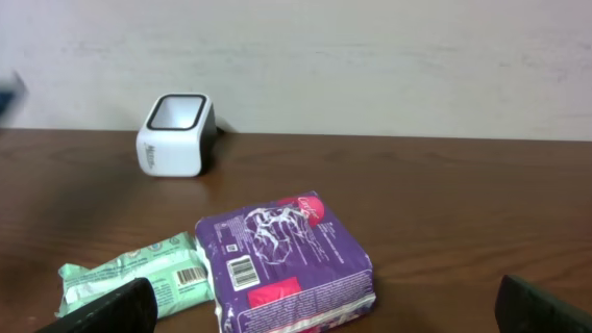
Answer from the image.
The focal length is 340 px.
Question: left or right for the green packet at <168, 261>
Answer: Left

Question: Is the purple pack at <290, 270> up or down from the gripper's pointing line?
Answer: Down

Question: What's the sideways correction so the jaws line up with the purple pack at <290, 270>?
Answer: Left by 0.023 m

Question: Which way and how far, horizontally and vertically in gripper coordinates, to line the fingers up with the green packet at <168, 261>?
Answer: Left by 0.130 m, down by 0.105 m

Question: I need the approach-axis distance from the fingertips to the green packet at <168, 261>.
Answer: 0.160 m

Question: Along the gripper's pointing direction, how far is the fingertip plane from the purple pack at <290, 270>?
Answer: 0.122 m

